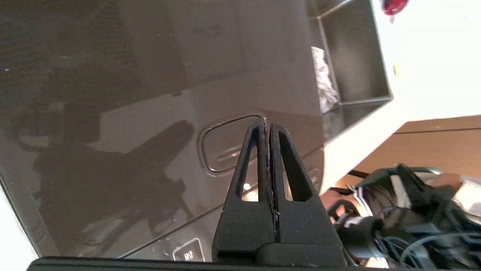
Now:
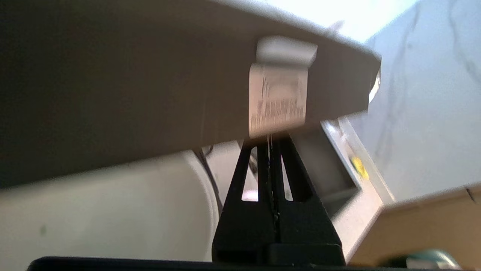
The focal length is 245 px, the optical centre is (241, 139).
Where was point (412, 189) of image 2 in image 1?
[444, 108]
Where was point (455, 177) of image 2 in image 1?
out of view
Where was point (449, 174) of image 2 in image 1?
out of view
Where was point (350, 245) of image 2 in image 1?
[369, 146]
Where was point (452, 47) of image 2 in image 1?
out of view
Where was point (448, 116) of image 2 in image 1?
out of view
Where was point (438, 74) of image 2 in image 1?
out of view
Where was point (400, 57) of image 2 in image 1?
out of view
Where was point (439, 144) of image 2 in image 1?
out of view
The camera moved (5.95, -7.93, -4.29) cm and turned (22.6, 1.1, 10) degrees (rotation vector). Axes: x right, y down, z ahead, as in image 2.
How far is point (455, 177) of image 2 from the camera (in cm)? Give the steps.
In image 1: out of view, so can't triangulate
Depth ≈ 82.0 cm
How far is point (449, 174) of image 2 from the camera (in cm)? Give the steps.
In image 1: out of view, so can't triangulate
Depth ≈ 83.6 cm
